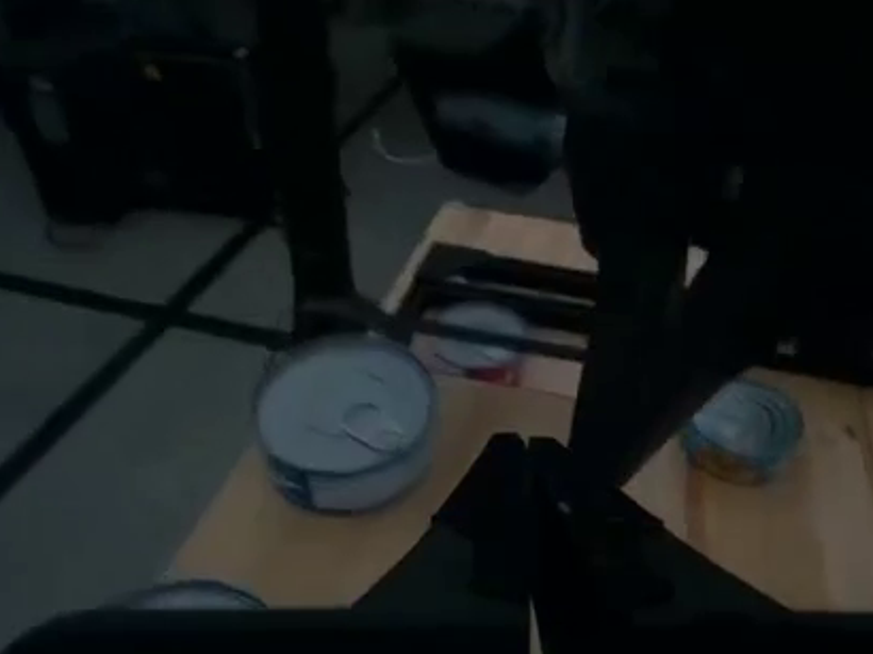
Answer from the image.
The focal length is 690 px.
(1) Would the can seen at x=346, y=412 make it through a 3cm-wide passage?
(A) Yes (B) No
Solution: (B)
